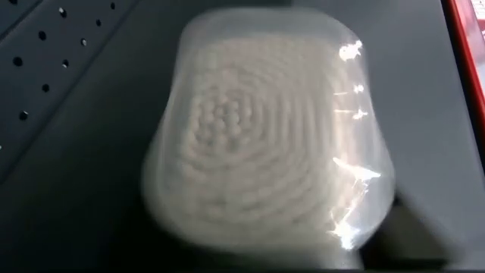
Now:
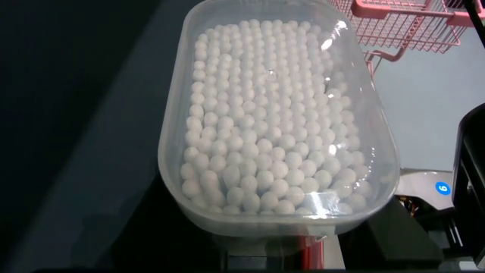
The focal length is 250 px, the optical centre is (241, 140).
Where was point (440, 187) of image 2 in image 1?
out of view
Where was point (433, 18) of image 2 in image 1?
out of view
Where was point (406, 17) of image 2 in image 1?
out of view
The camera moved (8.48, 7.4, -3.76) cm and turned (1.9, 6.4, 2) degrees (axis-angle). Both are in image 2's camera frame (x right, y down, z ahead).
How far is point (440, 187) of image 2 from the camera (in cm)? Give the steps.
Same point in image 1: out of view, so can't triangulate
Depth: about 89.1 cm
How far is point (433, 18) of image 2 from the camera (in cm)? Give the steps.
Same point in image 1: out of view, so can't triangulate
Depth: about 61.5 cm
